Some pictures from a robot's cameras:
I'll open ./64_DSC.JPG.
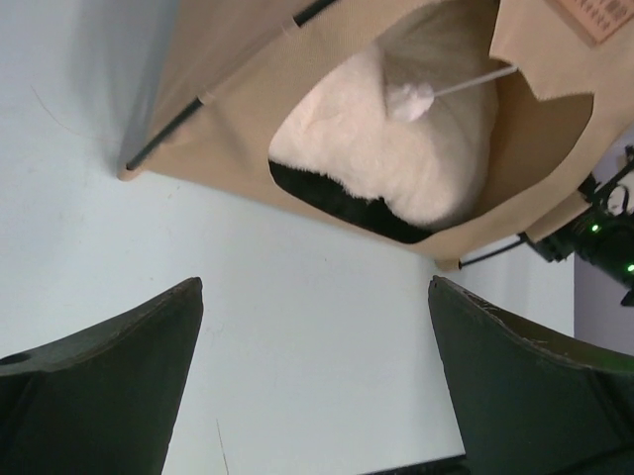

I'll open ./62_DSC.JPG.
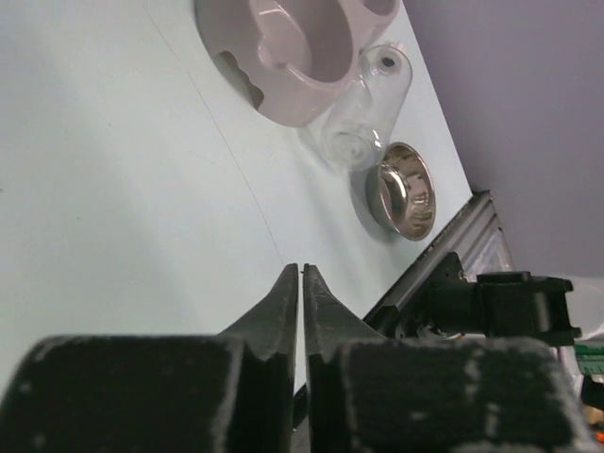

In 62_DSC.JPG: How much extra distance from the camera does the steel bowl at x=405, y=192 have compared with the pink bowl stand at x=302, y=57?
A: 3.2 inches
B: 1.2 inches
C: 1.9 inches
A: 3.2 inches

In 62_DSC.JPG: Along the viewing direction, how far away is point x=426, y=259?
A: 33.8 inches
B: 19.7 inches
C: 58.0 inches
B: 19.7 inches

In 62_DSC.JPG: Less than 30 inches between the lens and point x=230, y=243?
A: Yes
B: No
A: Yes

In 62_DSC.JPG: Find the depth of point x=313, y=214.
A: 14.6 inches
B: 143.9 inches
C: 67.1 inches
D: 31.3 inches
A: 14.6 inches

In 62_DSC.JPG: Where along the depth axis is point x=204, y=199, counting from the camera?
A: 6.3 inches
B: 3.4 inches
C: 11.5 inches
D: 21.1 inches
C: 11.5 inches

